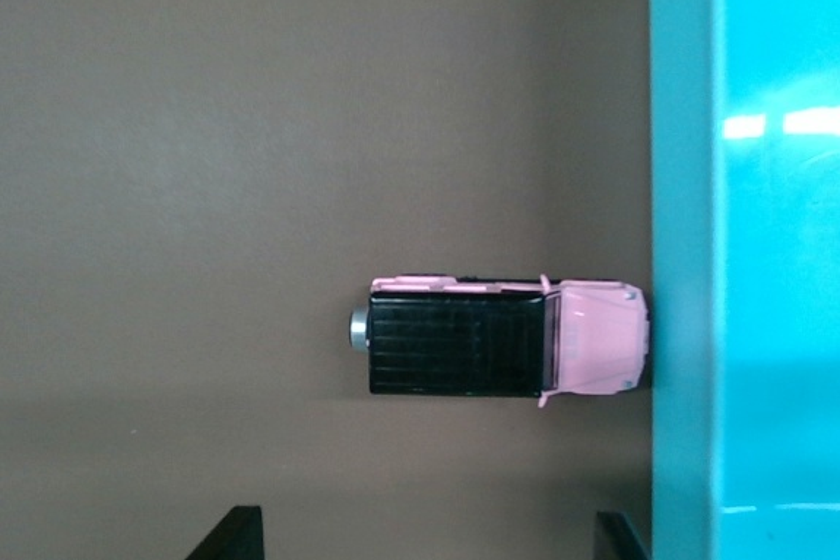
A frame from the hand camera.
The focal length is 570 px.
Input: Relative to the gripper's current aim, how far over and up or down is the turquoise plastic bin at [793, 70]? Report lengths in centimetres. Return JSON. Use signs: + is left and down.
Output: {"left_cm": -16.1, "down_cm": -16.0}
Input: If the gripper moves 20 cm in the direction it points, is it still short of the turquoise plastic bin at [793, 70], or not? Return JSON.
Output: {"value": false}
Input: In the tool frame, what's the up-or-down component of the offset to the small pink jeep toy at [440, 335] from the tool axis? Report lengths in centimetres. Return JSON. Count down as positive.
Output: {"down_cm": -4.4}
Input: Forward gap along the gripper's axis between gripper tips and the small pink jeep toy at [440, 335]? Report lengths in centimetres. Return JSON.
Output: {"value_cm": 6.9}
